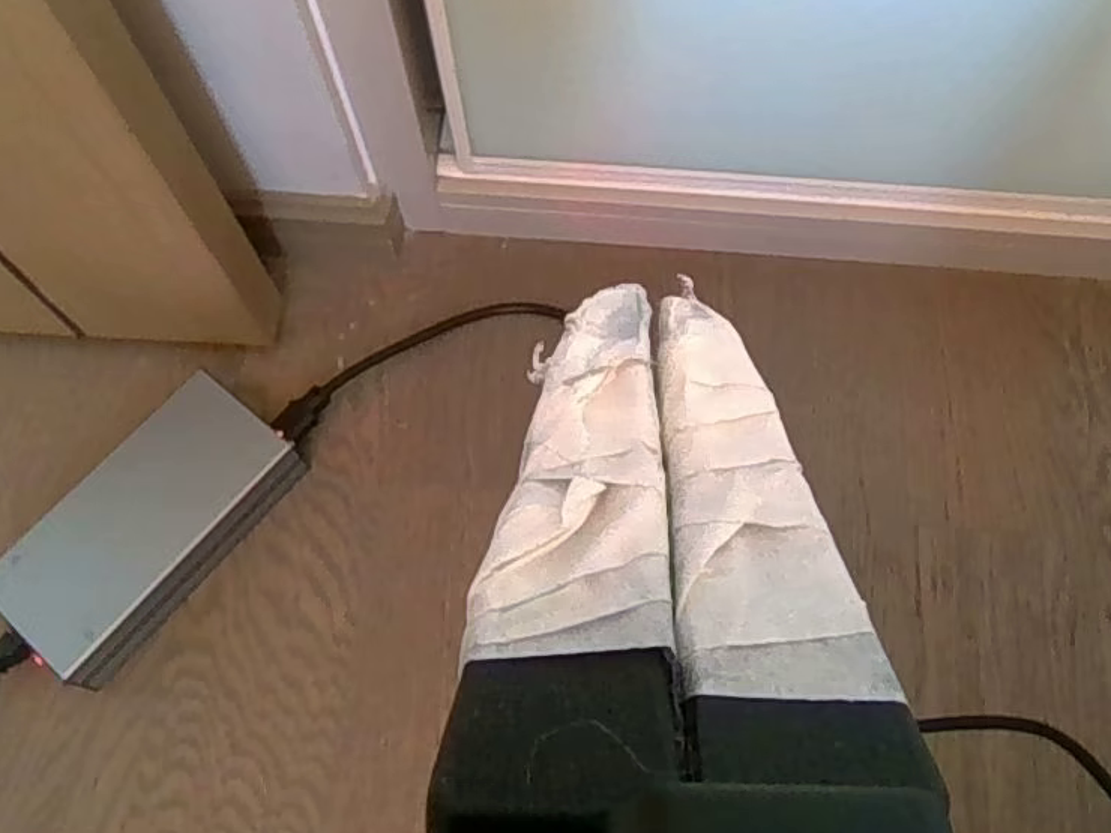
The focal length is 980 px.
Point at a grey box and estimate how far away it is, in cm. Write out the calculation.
Position in the image: (132, 526)
Opposite edges: (27, 646), (257, 416)
Span in pixels = sqrt((257 - 27)**2 + (646 - 416)**2) = 325 px
True span ~ 21.7 cm
Distance from the camera = focal length * true span / span in pixels = 980 * 21.7 / 325 = 65.4 cm
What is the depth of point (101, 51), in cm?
49.0
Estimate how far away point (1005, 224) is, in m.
0.769
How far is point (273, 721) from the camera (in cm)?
68.6
